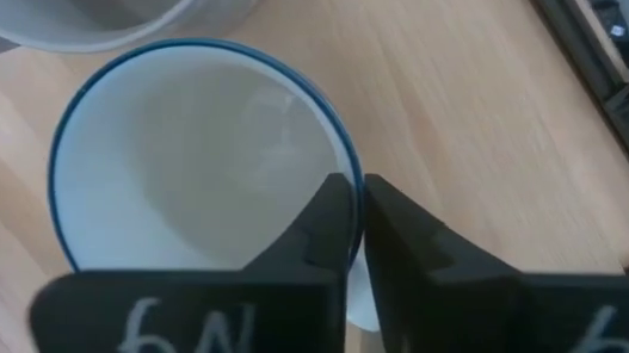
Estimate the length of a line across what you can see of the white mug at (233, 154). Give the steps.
Physical size: about 7.9 cm
Edges: (51, 154), (356, 154)
Size in pixels = 356 - 51 = 305 px
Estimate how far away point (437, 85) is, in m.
0.193
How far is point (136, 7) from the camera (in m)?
0.192
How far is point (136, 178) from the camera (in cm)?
12.2
